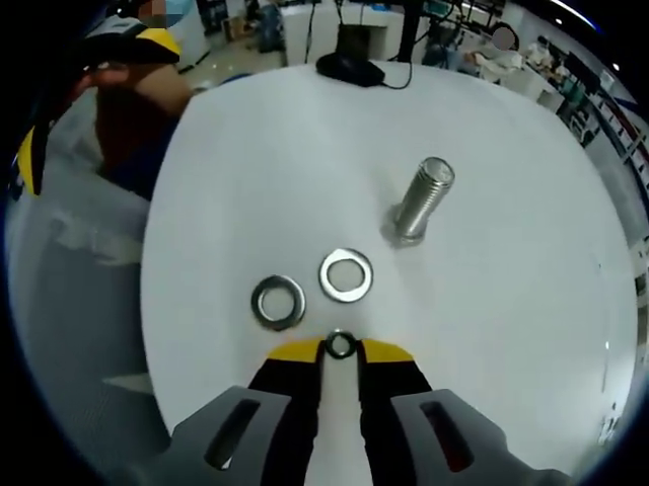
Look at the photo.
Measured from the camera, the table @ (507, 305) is 12.8 centimetres away.
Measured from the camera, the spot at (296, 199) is 16.2 centimetres away.
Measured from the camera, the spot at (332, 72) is 23.7 centimetres away.
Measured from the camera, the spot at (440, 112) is 21.8 centimetres away.
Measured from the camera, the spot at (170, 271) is 14.0 centimetres away.
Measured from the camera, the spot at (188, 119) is 22.3 centimetres away.
